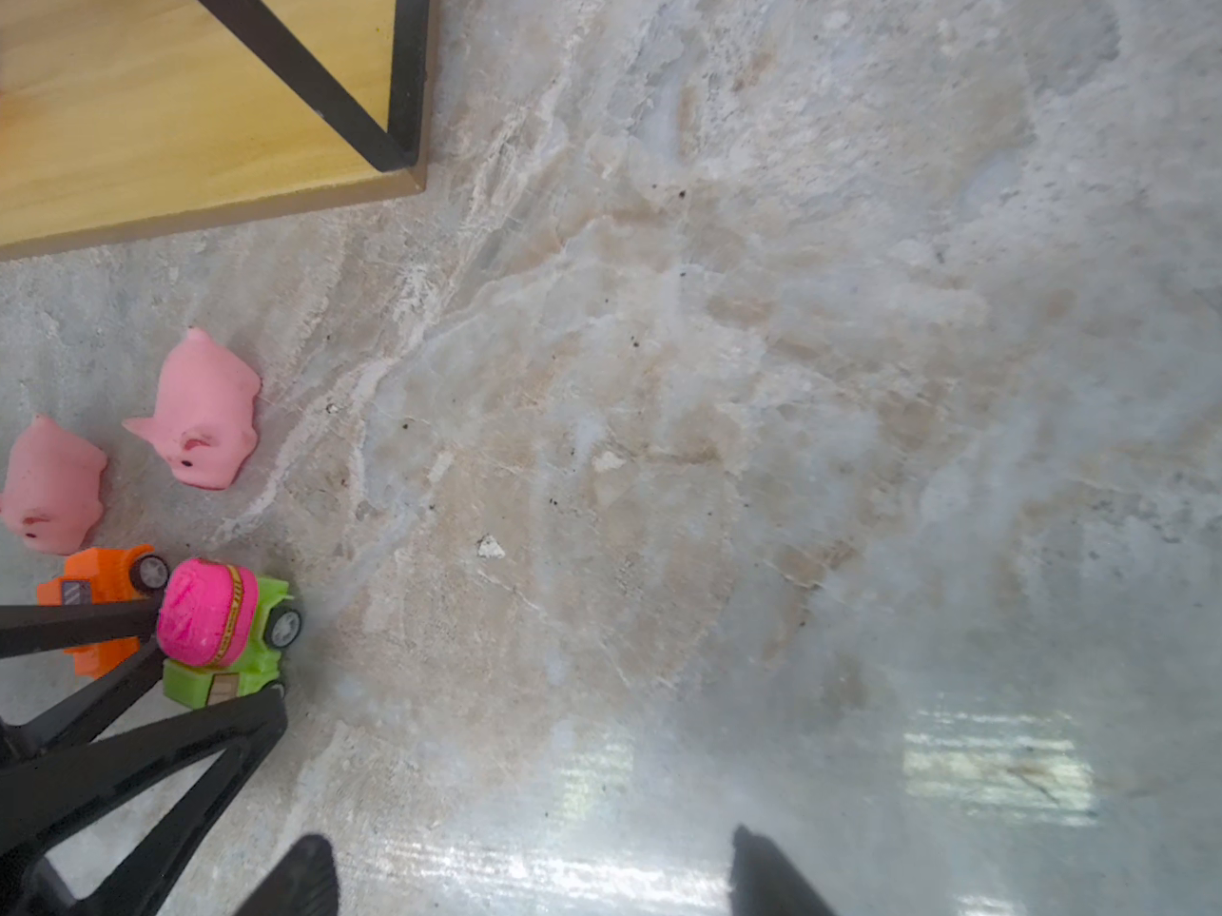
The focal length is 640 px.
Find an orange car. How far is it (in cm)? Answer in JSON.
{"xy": [102, 574], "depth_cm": 22.3}
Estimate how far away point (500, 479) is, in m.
0.193
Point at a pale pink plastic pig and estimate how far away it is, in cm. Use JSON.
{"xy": [203, 437], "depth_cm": 20.5}
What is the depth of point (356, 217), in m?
0.221
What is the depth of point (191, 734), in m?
0.160
